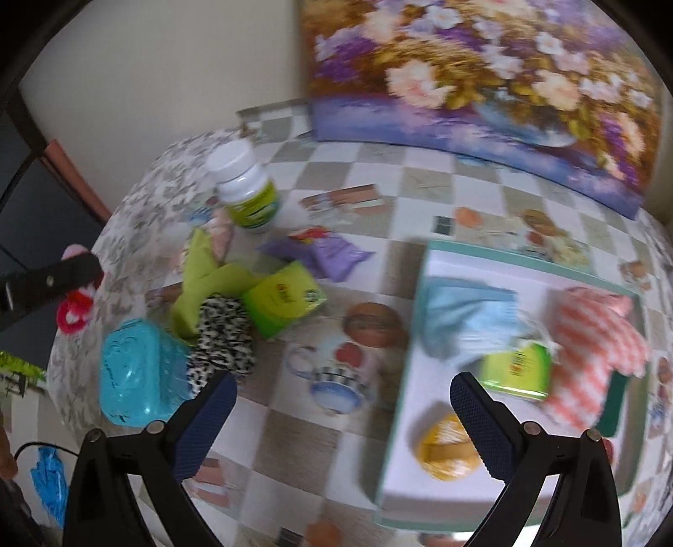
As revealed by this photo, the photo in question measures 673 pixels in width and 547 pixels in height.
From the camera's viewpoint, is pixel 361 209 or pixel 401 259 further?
pixel 361 209

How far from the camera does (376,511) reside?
150mm

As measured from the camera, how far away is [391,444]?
0.152 meters

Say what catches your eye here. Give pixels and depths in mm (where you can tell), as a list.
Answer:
- leopard scrunchie [222, 336]: 203 mm
- tray [403, 370]
- worktop [294, 441]: 185 mm

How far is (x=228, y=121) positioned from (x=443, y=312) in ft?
1.910

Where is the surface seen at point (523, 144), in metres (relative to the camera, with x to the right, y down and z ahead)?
(0.253, -0.210, 0.245)

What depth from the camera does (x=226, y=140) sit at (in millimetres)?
418

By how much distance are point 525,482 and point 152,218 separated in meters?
0.524

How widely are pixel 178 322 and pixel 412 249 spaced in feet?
0.770

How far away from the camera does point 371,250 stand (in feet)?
0.818

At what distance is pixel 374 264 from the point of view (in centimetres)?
24.3

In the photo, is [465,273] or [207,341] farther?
[465,273]

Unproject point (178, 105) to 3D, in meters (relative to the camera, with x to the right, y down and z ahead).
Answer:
(-0.396, -0.467, 0.407)

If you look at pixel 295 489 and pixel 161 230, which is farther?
pixel 161 230

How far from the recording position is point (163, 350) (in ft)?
0.512

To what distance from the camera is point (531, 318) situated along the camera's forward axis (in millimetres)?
164

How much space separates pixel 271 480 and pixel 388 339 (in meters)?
0.158

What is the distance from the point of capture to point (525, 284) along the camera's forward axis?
0.205 metres
